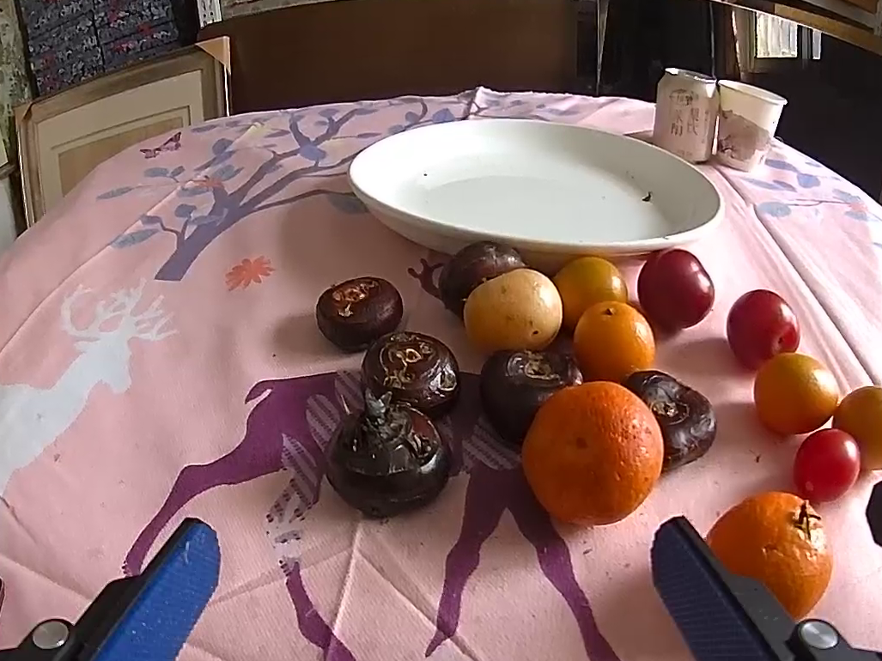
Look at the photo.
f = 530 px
Measuring in pixels up from the bottom edge of the photo, is the drink can seen at <684, 115> at a lesser height than the cherry tomato seen at <826, 465>? No
If the robot clears objects from left to right in the image, which does it pick first, the paper cup seen at <747, 124> or the pale yellow fruit seen at <513, 308>? The pale yellow fruit
Plotting raw top-origin pixel (x, y) centers on a standard y-up chart, which point sits nearer the chart's bottom, the pale yellow fruit seen at <513, 308> or the drink can seen at <684, 115>? The drink can
If a robot cleared objects in order of distance from the camera, nearest first, would the paper cup seen at <747, 124> be cleared before the pale yellow fruit seen at <513, 308>? No
Where would you grab the drink can seen at <684, 115>, its right or left side, to pull it out toward the nearest side edge of the image? Right
Would the paper cup seen at <747, 124> have to move leftward in the image to sit directly above or below the pale yellow fruit seen at <513, 308>? Yes
